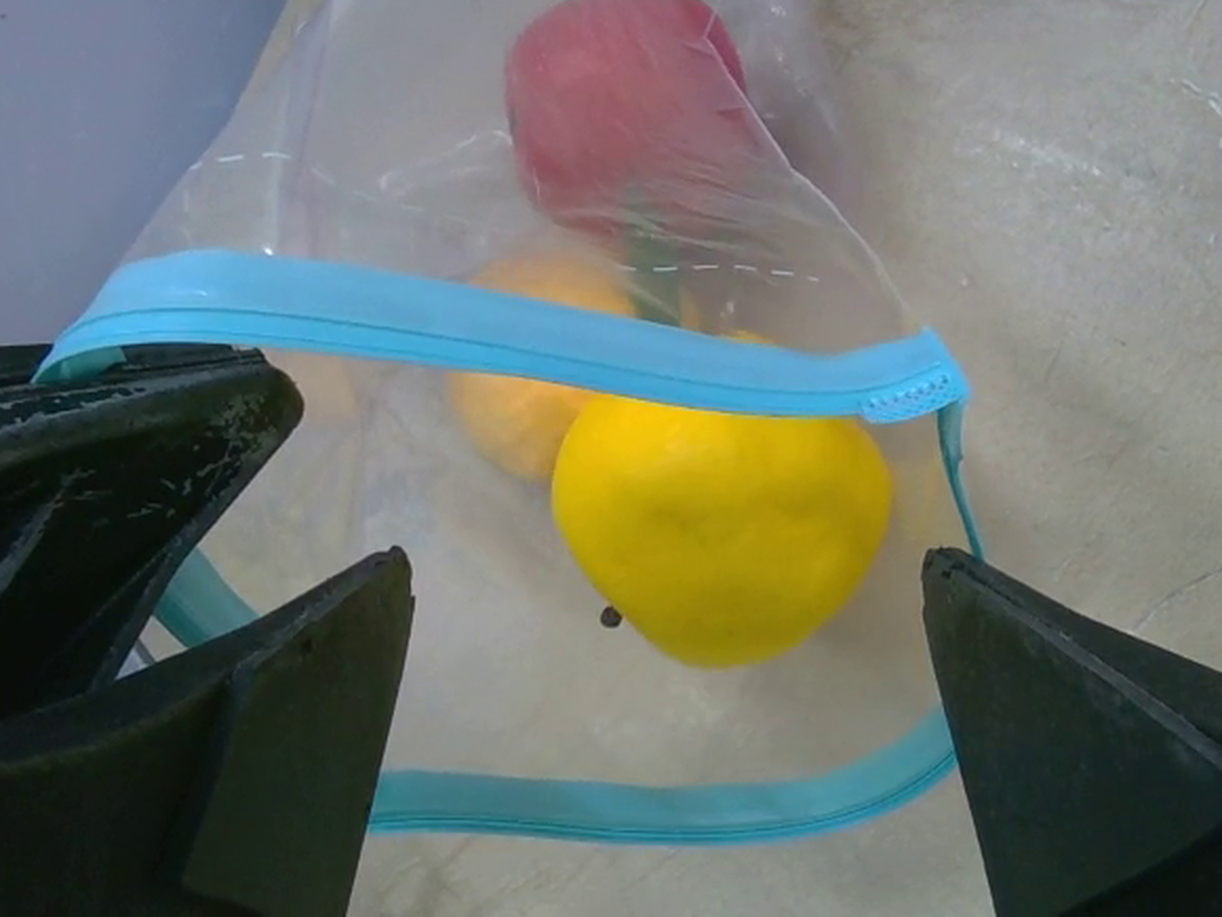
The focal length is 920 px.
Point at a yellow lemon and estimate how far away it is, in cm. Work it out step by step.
Pixel: (719, 506)
Endpoints: (557, 520), (875, 553)
Size in pixels = √((875 − 557)² + (553 − 520)²) = 320 px
True size ≈ 7.2 cm
Distance = focal length × true size / size in pixels = 920 × 7.2 / 320 = 20.7 cm
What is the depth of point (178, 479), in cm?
11.8
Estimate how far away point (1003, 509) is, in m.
0.252
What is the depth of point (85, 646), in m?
0.116
